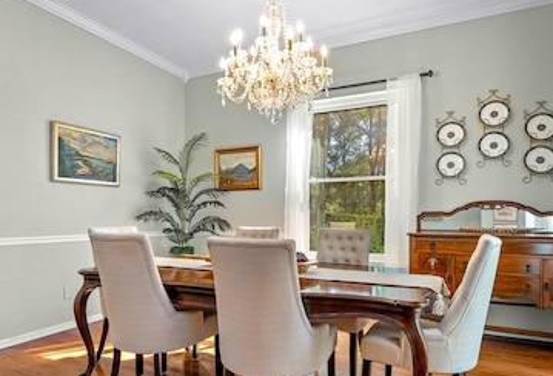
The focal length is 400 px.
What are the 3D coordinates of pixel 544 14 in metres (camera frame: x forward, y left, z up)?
(3.44, -2.28, 1.45)

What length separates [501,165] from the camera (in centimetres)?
348

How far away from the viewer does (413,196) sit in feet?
12.1

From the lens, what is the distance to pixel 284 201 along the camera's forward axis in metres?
4.53

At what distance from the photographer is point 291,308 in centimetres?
164

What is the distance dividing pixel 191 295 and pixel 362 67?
307cm

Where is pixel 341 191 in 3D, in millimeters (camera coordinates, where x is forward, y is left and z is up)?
(4298, -711, -62)

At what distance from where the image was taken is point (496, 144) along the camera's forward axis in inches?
137

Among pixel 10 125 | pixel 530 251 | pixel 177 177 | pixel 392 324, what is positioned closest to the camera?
pixel 392 324

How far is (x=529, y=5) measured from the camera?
3477mm

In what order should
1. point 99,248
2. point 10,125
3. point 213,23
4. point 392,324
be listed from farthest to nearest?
point 213,23, point 10,125, point 99,248, point 392,324

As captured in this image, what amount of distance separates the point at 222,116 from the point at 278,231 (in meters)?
2.31

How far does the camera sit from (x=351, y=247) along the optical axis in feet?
9.60

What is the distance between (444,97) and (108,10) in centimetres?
320

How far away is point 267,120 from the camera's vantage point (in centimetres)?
471

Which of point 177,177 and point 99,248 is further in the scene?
point 177,177

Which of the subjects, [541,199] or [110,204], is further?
[110,204]

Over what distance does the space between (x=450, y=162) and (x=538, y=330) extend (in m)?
1.64

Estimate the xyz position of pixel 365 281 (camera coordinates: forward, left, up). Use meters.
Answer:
(2.07, -0.48, -0.51)

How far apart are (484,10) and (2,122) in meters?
4.18

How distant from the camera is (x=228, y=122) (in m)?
4.98

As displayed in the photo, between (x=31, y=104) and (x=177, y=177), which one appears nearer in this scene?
(x=31, y=104)

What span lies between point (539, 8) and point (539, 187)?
1518 millimetres
